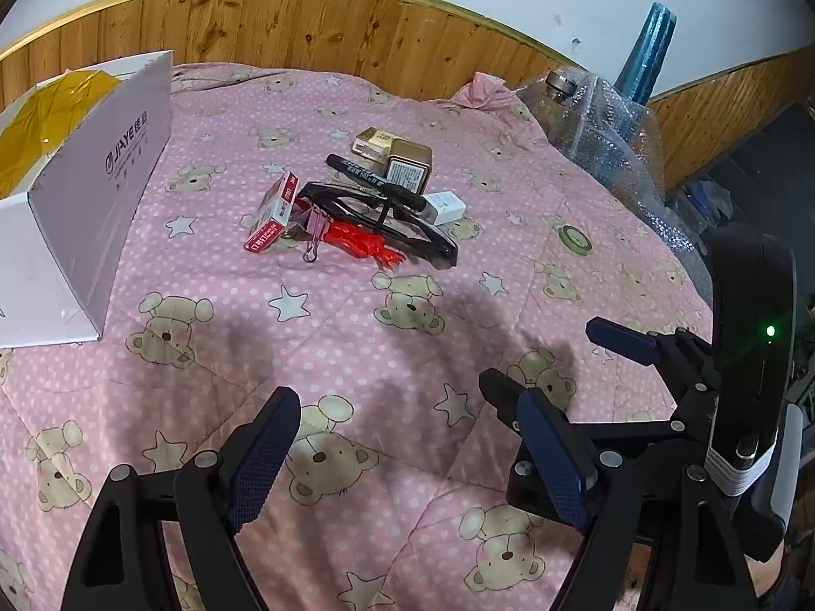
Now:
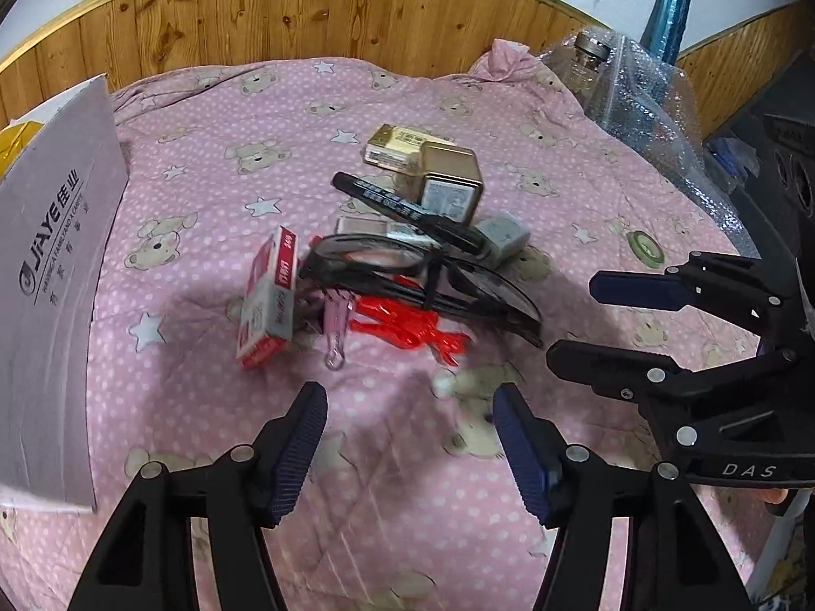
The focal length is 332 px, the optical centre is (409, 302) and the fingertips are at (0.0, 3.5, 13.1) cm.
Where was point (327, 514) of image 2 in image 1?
[283, 343]
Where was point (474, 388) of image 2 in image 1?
[403, 288]
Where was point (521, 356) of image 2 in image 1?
[441, 276]
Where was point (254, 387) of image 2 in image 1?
[252, 263]
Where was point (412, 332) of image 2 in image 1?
[364, 245]
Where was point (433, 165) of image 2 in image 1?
[397, 152]
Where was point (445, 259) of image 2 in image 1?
[393, 205]
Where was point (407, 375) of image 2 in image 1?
[357, 270]
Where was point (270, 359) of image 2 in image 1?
[267, 247]
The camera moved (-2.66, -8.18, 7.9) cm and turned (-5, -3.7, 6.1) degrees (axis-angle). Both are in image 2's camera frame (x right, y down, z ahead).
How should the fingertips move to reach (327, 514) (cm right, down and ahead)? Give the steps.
Same point in image 1: (283, 343)
Lens distortion: too large to triangulate
Depth ≈ 12.6 cm
Right of the camera ≈ -3.8 cm
Down from the camera ≈ 9.8 cm
From the fingertips = (right, down, depth) − fingertips = (-3.8, 9.8, 12.6) − (0.0, 3.5, 13.1) = (-3.8, 6.3, -0.5) cm
If I closed now, would that point be between the fingertips? no
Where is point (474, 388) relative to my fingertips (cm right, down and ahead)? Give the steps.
Same point in image 1: (403, 288)
Lens distortion: small
Without the rotation = (403, 288) rotated by (5, 3.7, -6.1) degrees = (421, 258)
Parallax in y = 258 − 388 = -130 px
Pixels from centre = 258 − 302 = -44 px
Depth = (focal length × move down − pixels from centre × move ahead) ÷ parallax = (332 × (-8.18) − (-44) × 7.9) ÷ (-130) = (-2715.76 − (-347.6)) ÷ (-130) = -2368.16 ÷ (-130) = 18.2 cm
Right of the camera ≈ 3.7 cm
Down from the camera ≈ 4.9 cm
From the fingertips = (right, down, depth) − fingertips = (3.7, 4.9, 18.2) − (0.0, 3.5, 13.1) = (3.7, 1.4, 5.1) cm
If I closed now, would that point be between the fingertips? no
